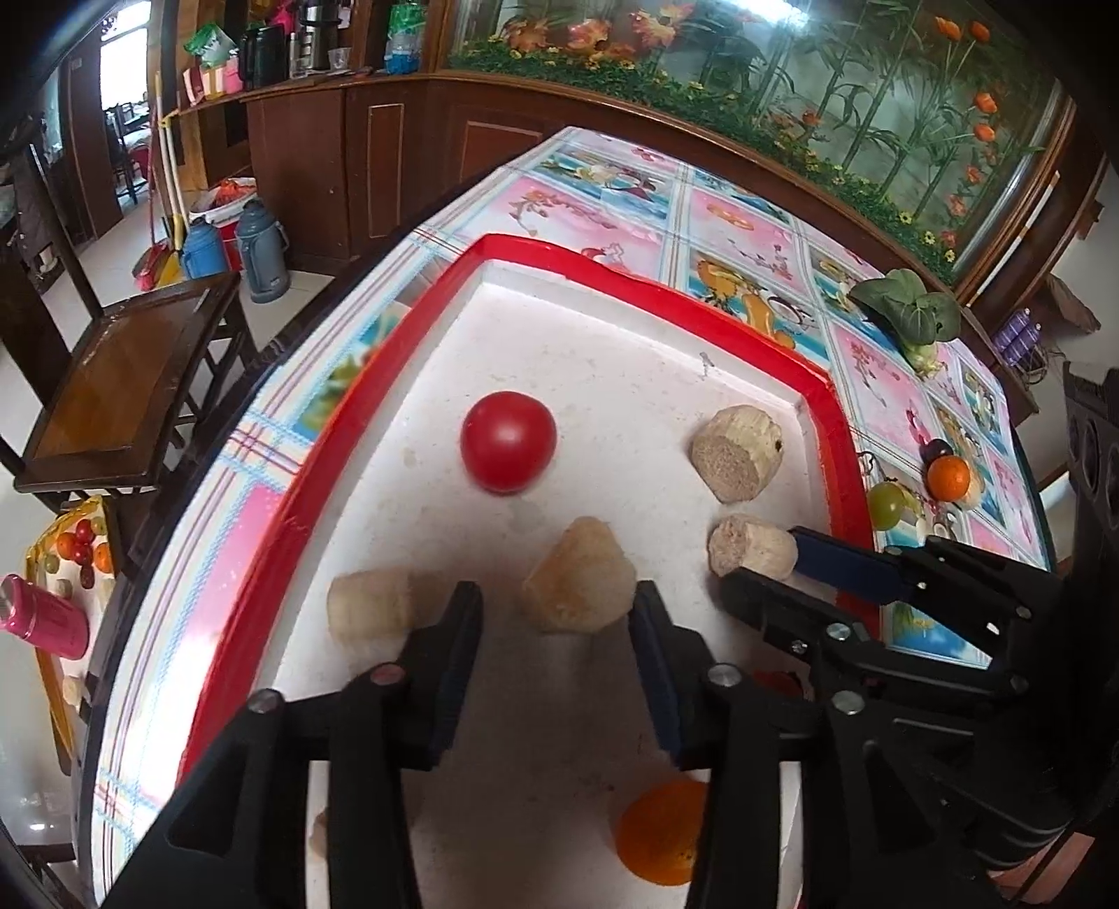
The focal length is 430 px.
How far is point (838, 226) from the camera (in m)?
0.840
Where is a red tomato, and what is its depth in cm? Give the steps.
Position in the image: (509, 452)
Endpoints: (508, 391), (508, 495)
Size in pixels = 495 - 391 = 104 px
Physical size ≈ 3.3 cm
Depth = focal length · physical size / size in pixels = 430 · 3.3 / 104 = 13.6 cm
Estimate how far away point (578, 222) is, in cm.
26.2
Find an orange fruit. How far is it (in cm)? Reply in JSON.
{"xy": [661, 833], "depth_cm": 7.9}
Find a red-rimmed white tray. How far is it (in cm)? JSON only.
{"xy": [833, 427], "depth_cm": 18.3}
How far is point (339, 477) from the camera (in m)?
0.124
